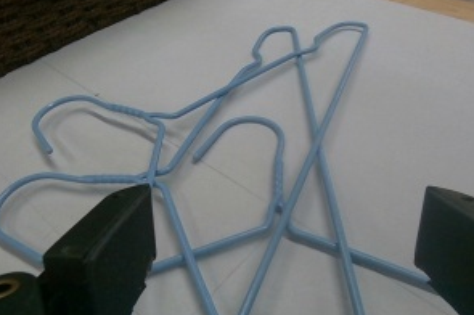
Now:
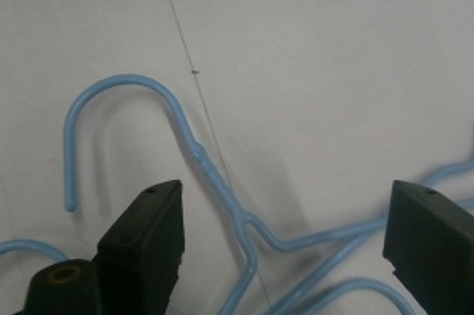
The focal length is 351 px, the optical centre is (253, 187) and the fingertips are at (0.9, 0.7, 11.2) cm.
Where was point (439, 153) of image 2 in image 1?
[239, 65]
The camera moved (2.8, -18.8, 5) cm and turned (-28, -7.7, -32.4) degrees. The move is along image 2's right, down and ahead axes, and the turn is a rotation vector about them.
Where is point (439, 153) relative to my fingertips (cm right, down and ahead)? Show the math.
In image 1: (239, 65)
Lens distortion: small
Without the rotation = (239, 65) rotated by (28, 7.7, 32.4) degrees = (444, -151)
Disparity in y = -151 - 153 = -304 px
Pixels from centre = -151 - 187 = -338 px
Depth = (focal length × move down - pixels from centre × move ahead) / disparity = (351 × (-18.8) - (-338) × 5) / (-304) = (-6598.8 - (-1690)) / (-304) = -4908.8 / (-304) = 16.1 cm
Right of the camera = (x - centre x) × depth / focal length = (439 - 253) × 16.1 / 351 = 8.5 cm
Down from the camera = (y - centre y) × depth / focal length = (153 - 187) × 16.1 / 351 = -1.6 cm
From the fingertips = (right, down, depth) - fingertips = (8.5, -1.6, 16.1) - (0.9, 0.7, 11.2) = (7.6, -2.3, 4.9) cm
Between the fingers? no
